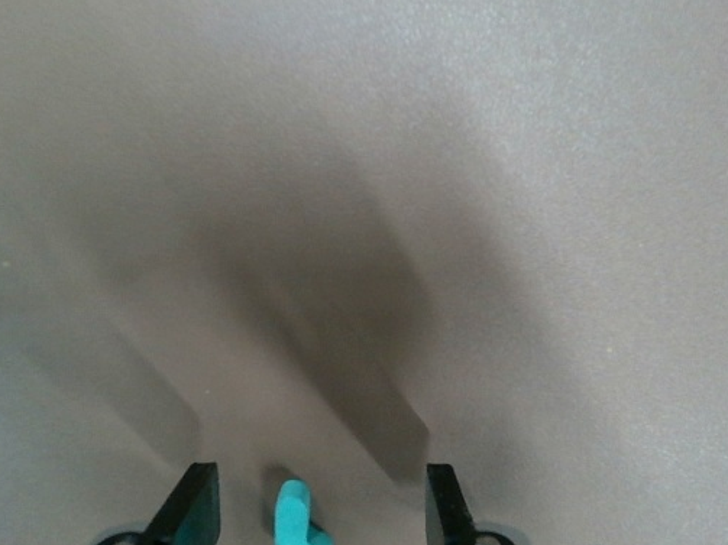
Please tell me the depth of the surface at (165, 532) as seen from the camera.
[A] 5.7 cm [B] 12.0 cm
B
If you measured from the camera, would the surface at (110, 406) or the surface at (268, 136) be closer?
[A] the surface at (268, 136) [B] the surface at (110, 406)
A
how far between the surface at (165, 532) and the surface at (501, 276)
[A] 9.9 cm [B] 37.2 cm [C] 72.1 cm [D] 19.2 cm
A
